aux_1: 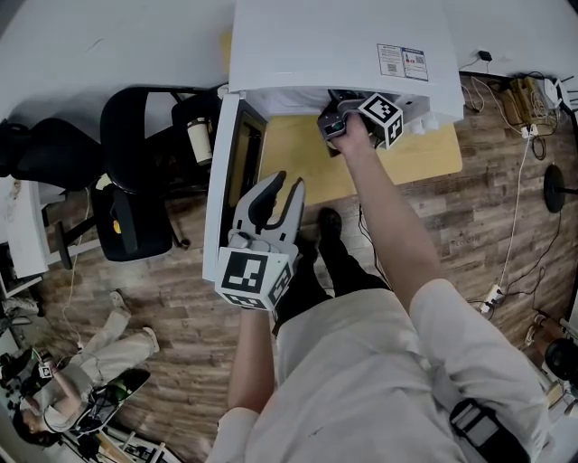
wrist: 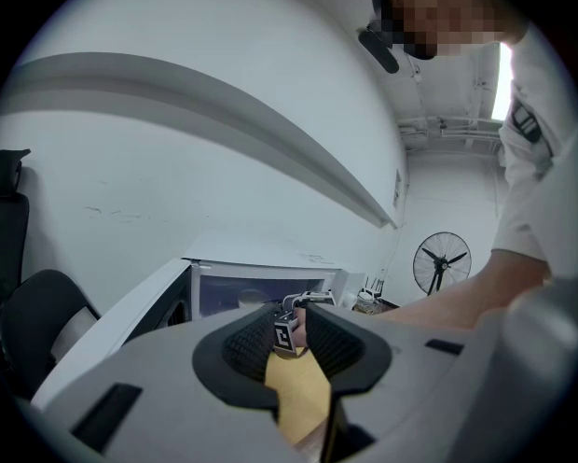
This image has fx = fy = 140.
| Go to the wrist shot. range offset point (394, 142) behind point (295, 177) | 81.8cm |
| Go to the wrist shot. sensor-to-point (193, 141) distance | 45.0cm |
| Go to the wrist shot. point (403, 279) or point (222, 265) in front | point (222, 265) |
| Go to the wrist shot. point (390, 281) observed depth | 221.9cm |
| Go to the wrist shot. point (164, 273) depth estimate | 13.8cm |
